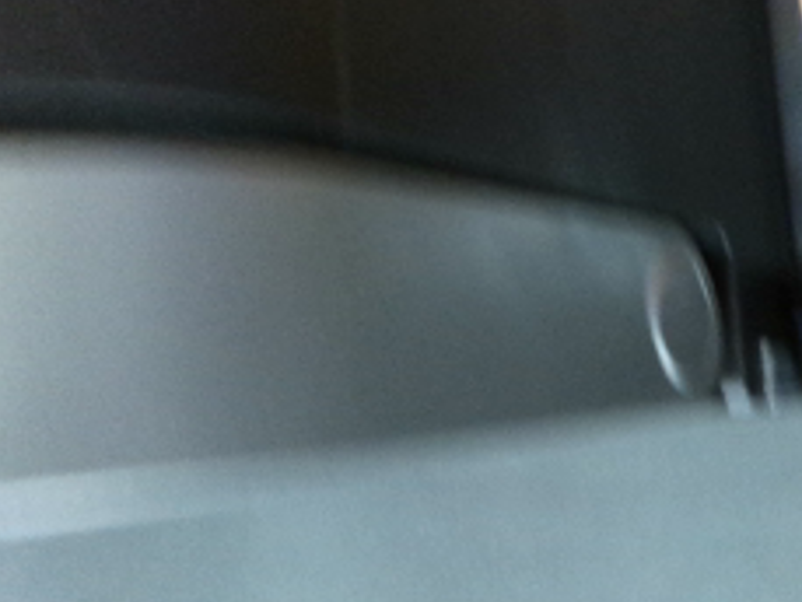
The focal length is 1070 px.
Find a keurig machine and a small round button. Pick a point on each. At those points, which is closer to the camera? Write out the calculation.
Keurig machine: at (337, 299), depth ~ 11.0 cm
Small round button: at (681, 320), depth ~ 17.7 cm
Depths: 11.0 < 17.7
Closer: keurig machine
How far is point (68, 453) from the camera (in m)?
0.092
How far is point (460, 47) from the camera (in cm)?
13.4
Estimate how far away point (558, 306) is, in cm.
14.5
